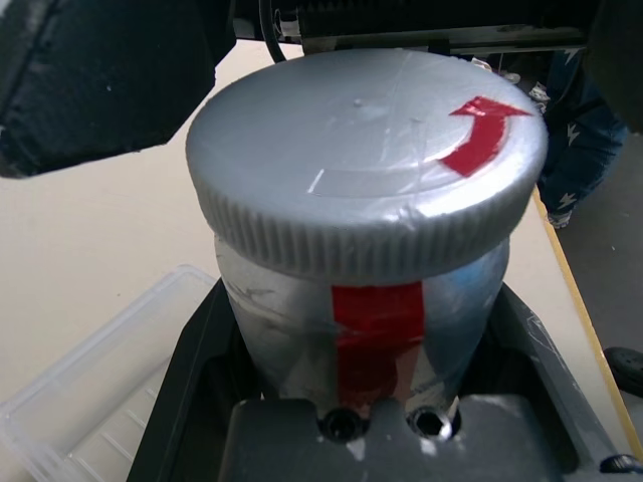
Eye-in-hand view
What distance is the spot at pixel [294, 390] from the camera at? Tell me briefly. 0.08 meters.
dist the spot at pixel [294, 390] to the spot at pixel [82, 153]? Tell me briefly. The distance is about 0.06 meters.
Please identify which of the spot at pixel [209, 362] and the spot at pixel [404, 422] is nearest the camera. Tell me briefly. The spot at pixel [404, 422] is nearer.
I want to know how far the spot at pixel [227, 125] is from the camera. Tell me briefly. The depth is 0.07 meters.
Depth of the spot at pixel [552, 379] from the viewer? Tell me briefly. Its depth is about 0.07 meters.
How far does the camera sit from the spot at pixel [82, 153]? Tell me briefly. Its depth is about 0.06 meters.
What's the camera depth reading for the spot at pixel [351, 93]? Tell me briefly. Maybe 0.07 meters.
